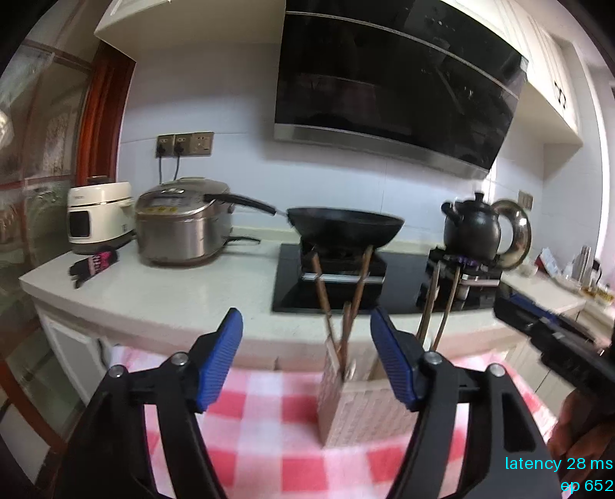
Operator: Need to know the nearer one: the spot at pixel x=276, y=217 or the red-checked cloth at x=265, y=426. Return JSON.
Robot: {"value": "red-checked cloth at x=265, y=426"}
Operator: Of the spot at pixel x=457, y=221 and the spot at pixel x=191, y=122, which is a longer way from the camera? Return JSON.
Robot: {"value": "spot at pixel x=191, y=122"}
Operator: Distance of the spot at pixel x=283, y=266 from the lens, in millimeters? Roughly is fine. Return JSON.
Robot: {"value_mm": 604}
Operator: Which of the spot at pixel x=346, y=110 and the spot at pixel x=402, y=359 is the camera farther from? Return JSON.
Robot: {"value": "spot at pixel x=346, y=110"}
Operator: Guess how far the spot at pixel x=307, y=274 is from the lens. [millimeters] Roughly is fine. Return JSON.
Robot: {"value_mm": 549}
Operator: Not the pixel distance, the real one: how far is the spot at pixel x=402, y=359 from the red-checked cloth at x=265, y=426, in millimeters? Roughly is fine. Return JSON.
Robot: {"value_mm": 291}
